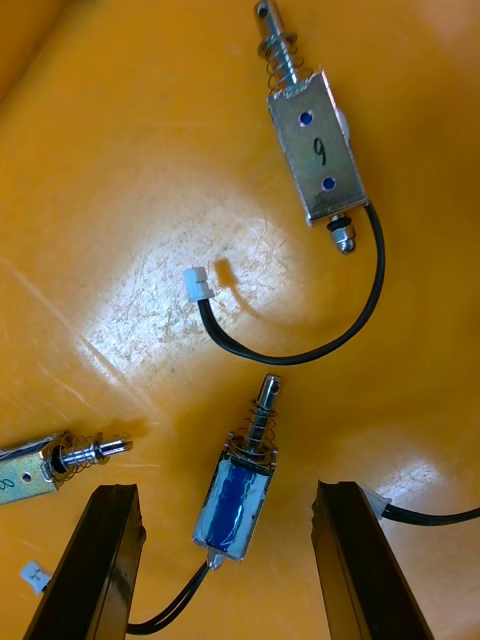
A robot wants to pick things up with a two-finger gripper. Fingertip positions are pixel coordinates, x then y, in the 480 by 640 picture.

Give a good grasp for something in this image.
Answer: [[183, 444], [305, 490]]

